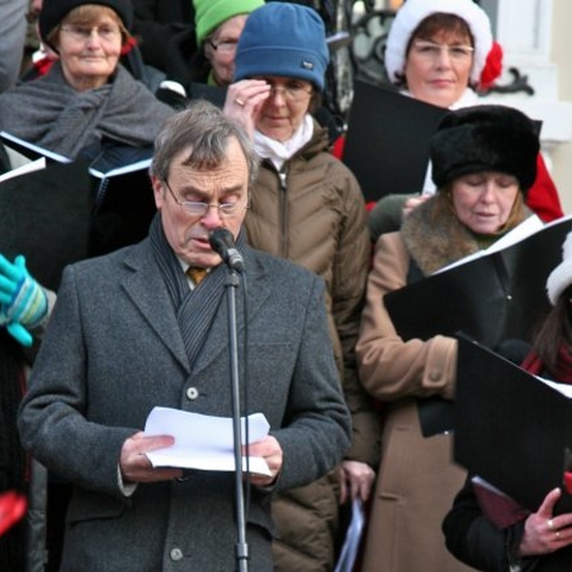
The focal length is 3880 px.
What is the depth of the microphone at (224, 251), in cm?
778.5
